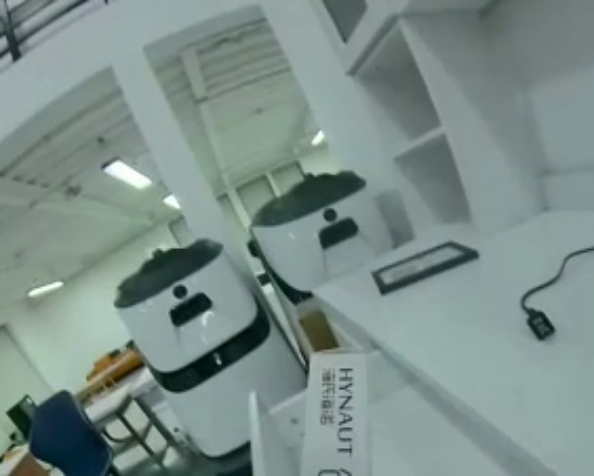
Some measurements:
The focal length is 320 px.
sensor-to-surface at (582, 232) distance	18 inches
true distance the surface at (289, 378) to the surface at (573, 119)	52 inches
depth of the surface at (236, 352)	48 inches
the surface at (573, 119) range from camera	22 inches
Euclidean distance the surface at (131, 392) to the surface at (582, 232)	98 inches
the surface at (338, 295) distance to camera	28 inches
